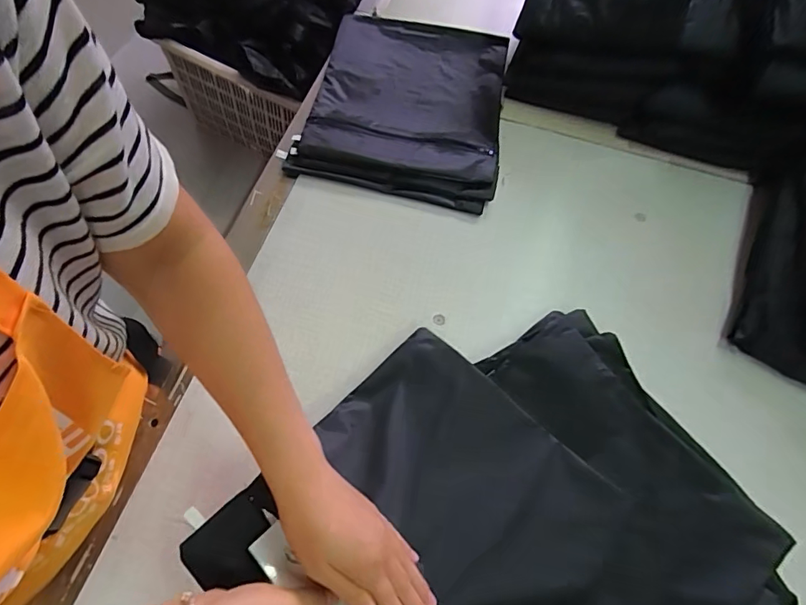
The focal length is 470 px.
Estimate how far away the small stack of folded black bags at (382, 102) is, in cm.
70.7
